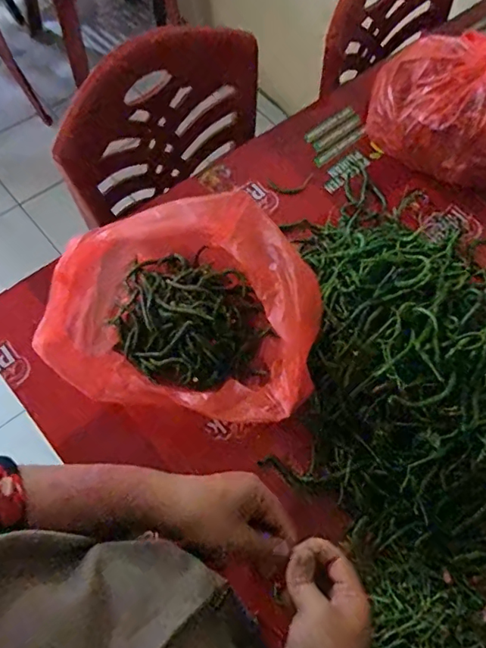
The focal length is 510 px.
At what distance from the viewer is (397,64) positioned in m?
0.782

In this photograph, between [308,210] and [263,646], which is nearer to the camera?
[263,646]

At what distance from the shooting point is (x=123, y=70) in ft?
2.443

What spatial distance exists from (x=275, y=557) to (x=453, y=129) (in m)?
0.632

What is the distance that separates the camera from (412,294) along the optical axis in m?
0.588

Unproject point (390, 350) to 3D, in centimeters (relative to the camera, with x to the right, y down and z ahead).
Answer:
(16.8, 3.0, 57.4)

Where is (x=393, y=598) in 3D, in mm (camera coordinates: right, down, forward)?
(163, 298, 549)

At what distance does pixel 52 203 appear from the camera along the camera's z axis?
5.605 ft

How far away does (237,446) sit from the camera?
0.640m

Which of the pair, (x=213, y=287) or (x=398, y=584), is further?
(x=213, y=287)

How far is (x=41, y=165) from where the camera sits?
68.77 inches

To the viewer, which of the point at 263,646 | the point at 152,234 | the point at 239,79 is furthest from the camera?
the point at 239,79

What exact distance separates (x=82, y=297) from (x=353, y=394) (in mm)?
334

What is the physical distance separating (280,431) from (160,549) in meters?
0.280

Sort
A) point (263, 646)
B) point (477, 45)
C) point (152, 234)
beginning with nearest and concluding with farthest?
point (263, 646) → point (152, 234) → point (477, 45)

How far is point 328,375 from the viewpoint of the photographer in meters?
0.617

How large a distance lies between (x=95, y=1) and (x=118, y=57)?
1536 mm

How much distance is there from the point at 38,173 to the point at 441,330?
159.0cm

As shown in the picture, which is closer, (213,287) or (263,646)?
(263,646)

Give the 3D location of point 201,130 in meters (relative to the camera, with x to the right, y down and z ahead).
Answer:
(-0.076, -0.355, 0.927)

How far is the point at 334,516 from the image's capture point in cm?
59.6

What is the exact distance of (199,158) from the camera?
0.964 metres

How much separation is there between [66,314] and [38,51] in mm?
2070
